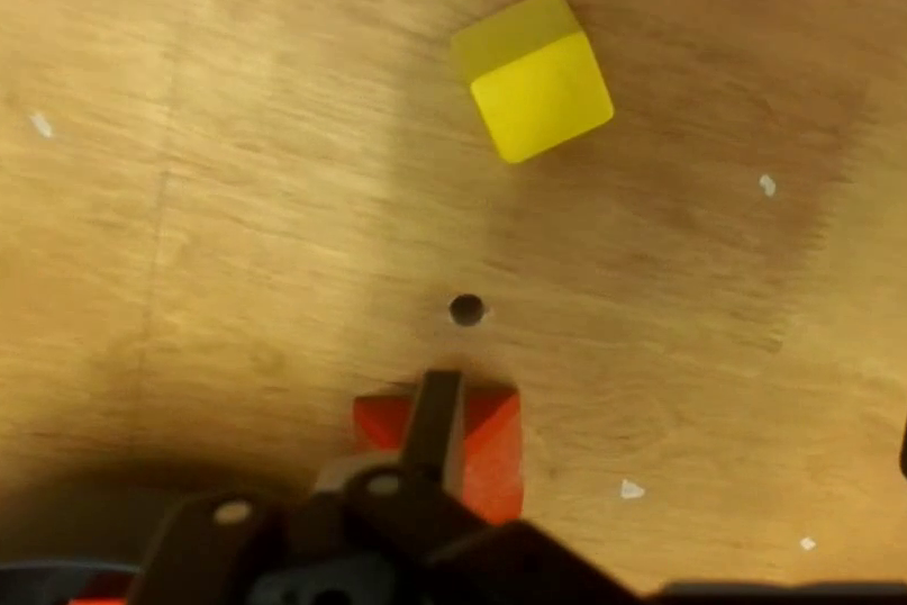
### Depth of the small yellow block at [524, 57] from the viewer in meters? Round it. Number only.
0.18

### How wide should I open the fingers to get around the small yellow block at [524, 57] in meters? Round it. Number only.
0.03

